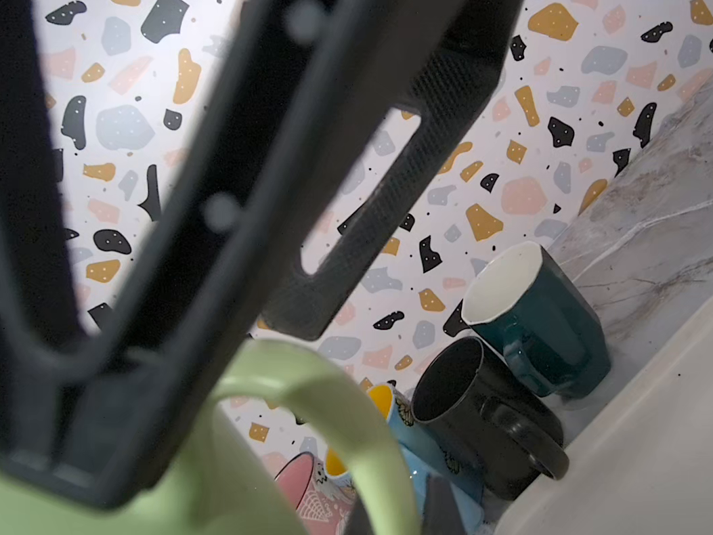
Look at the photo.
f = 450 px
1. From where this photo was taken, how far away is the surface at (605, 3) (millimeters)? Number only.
534
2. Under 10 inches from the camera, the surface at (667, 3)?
no
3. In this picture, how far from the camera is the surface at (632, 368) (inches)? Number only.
13.4
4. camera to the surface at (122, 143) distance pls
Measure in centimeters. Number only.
57.4
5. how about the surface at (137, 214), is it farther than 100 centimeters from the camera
no
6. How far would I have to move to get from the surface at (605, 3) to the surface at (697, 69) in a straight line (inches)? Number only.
6.1
